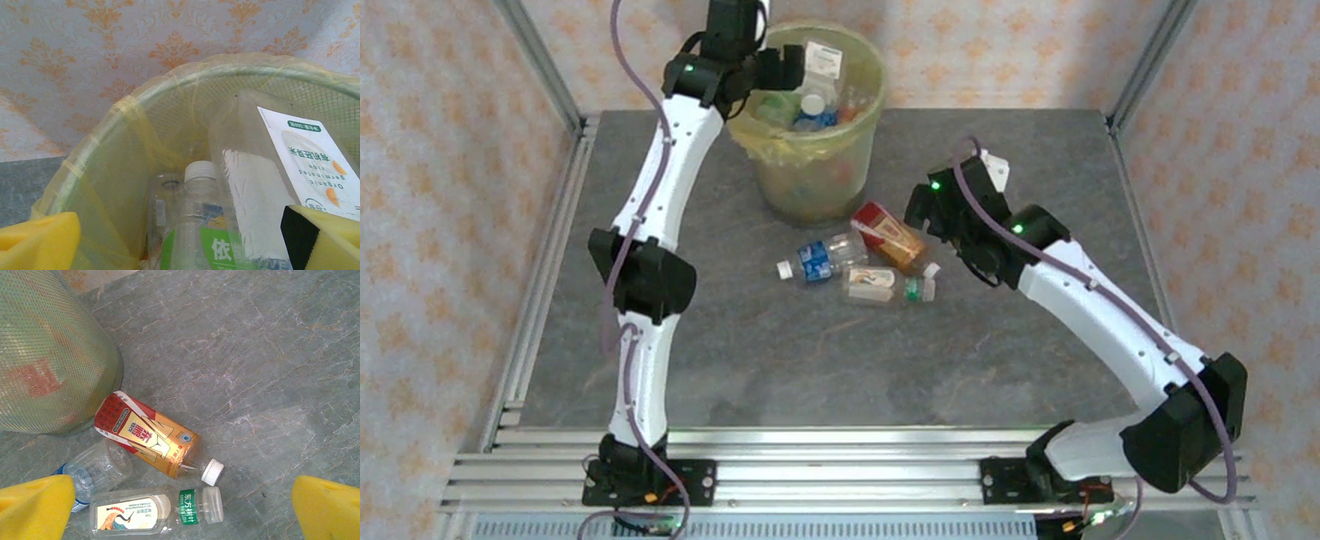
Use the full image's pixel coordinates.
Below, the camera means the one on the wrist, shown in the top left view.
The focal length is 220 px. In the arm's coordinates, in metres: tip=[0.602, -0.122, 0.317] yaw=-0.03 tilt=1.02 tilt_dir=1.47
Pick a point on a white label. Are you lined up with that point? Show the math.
White label: at (275, 180)
Spot straight below the gripper: (177, 223)
Gap right in the image: about 0.054 m
Gap up in the image: about 0.024 m
Image right, in the arm's axes = (cos(yaw), sin(yaw)) = (cos(-0.03), sin(-0.03)) = (1.000, -0.030)
Image up, in the arm's axes = (-sin(yaw), cos(yaw)) = (0.030, 1.000)
Move = gap right * image right + gap up * image up = 0.054 * (1.000, -0.030) + 0.024 * (0.030, 1.000) = (0.055, 0.022) m
New position = tip + move = (0.602, -0.122) + (0.055, 0.022) = (0.657, -0.100) m
Distance to move = sqrt(0.055^2 + 0.022^2) = 0.059 m
Lined up (within 0.02 m)? 0.059 >= 0.02, so no
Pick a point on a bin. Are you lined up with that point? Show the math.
Bin: at (95, 163)
Spot straight below the gripper: (177, 223)
Gap right in the image: about -0.046 m
Gap up in the image: about 0.034 m
Image right, in the arm's axes = (cos(yaw), sin(yaw)) = (cos(-0.03), sin(-0.03)) = (1.000, -0.030)
Image up, in the arm's axes = (-sin(yaw), cos(yaw)) = (0.030, 1.000)
Move = gap right * image right + gap up * image up = -0.046 * (1.000, -0.030) + 0.034 * (0.030, 1.000) = (-0.045, 0.035) m
New position = tip + move = (0.602, -0.122) + (-0.045, 0.035) = (0.557, -0.087) m
Distance to move = sqrt((-0.045)^2 + 0.035^2) = 0.057 m
Lined up (within 0.02 m)? 0.057 >= 0.02, so no
